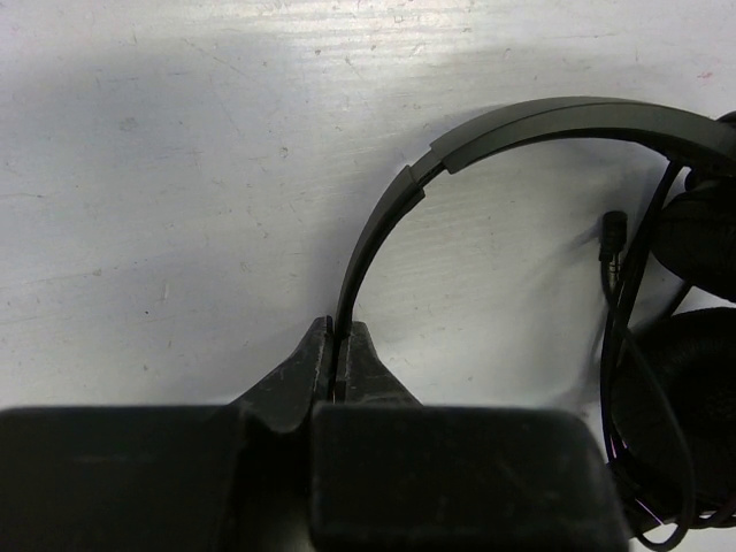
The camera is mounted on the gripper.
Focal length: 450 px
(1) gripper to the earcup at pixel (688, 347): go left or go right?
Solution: Right.
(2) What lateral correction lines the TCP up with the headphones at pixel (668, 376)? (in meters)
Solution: Right 0.115 meters.
